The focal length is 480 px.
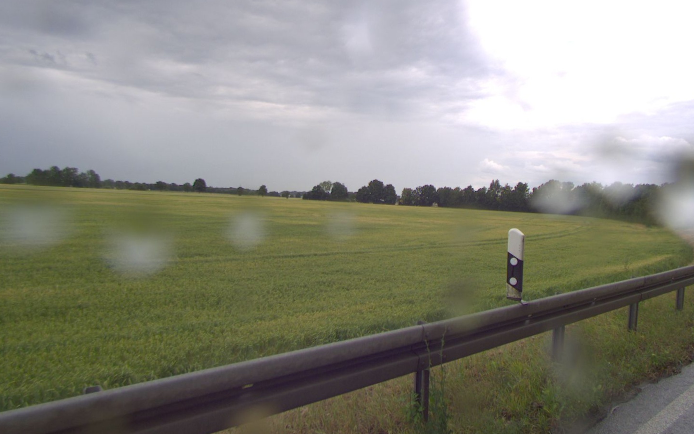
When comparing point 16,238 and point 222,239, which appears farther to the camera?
point 222,239

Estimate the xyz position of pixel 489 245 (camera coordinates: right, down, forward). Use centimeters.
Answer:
(1051, 200, 3457)

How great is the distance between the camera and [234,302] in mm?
12358

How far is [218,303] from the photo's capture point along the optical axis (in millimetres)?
12687

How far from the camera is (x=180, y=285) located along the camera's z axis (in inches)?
566

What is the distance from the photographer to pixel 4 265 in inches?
663

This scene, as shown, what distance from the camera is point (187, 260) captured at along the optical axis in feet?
65.3

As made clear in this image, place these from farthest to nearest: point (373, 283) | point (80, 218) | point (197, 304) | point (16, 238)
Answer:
point (80, 218), point (16, 238), point (373, 283), point (197, 304)

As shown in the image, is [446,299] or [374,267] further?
[374,267]

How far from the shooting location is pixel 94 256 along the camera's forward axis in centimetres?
1952

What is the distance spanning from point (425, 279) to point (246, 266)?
7.12 meters

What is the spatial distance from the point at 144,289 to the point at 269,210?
213 ft

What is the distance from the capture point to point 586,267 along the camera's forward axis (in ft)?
73.8

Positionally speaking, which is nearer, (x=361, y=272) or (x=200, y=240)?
(x=361, y=272)

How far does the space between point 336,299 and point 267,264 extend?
7.34 metres

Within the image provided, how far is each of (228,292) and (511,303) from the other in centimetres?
764

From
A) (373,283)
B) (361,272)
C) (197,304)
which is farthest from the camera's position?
(361,272)

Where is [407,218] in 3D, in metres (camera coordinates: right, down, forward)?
(9.54, 0.23, 74.58)

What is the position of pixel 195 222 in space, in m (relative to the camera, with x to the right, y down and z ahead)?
(-13.84, 0.50, 44.02)

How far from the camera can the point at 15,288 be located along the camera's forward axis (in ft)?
42.2

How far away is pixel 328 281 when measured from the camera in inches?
621

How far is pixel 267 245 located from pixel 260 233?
9002 mm

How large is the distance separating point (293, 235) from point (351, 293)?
70.3 feet
